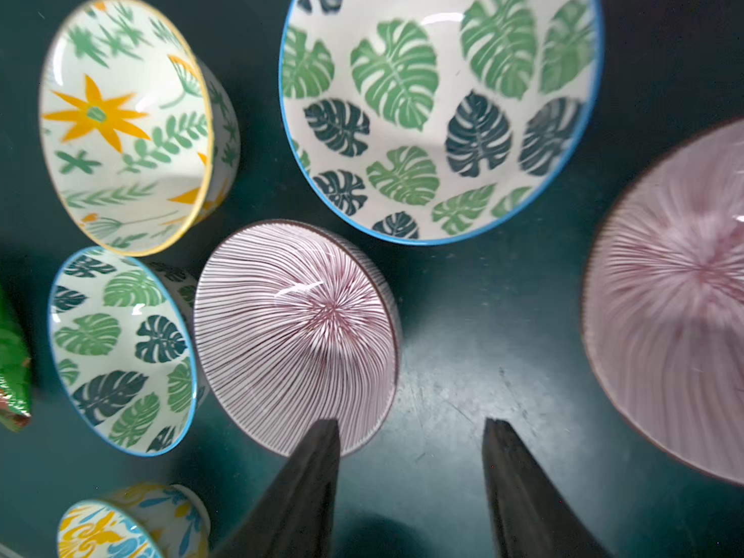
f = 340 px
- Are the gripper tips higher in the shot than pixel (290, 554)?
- Yes.
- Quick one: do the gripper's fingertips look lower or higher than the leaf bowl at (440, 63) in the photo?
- The gripper's fingertips are lower in the photo.
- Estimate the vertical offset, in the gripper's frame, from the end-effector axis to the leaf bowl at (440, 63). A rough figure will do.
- The gripper should go 9 centimeters up.
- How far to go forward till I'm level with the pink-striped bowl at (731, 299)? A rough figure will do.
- Estimated 6 centimeters.
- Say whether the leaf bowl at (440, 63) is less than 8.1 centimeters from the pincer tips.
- No
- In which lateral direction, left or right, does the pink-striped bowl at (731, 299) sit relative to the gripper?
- I'd say right.
